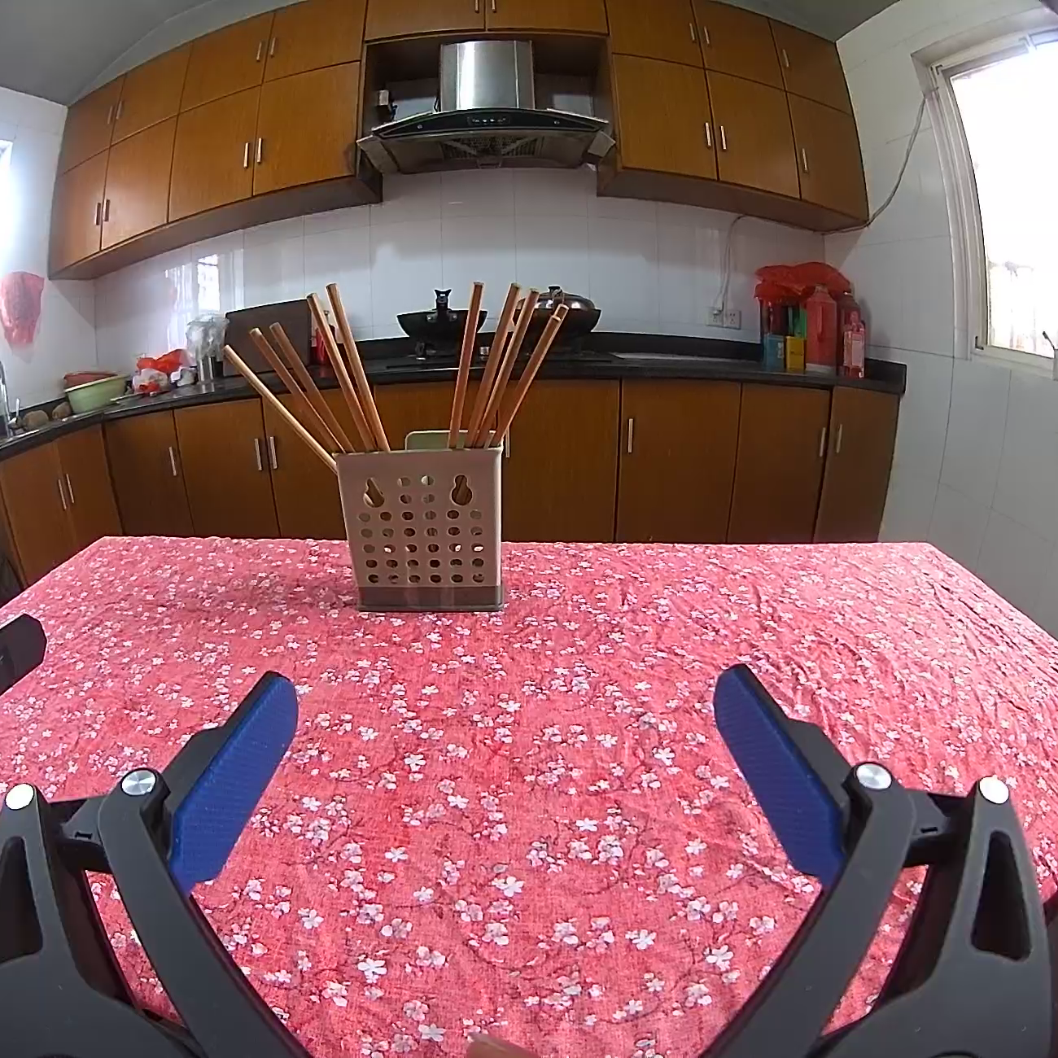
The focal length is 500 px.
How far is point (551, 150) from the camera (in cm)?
145.3
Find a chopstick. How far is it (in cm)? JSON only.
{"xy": [456, 431], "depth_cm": 35.7}
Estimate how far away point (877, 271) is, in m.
1.408
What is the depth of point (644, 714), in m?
0.294
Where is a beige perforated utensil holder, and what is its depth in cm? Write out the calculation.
Position in the image: (424, 531)
Edge pixels: (346, 524), (500, 522)
Apparent size = sqrt((500 - 346)^2 + (524 - 522)^2) = 154 px
Physical size ≈ 12.4 cm
Distance = focal length * physical size / apparent size = 500 * 12.4 / 154 = 40.3 cm
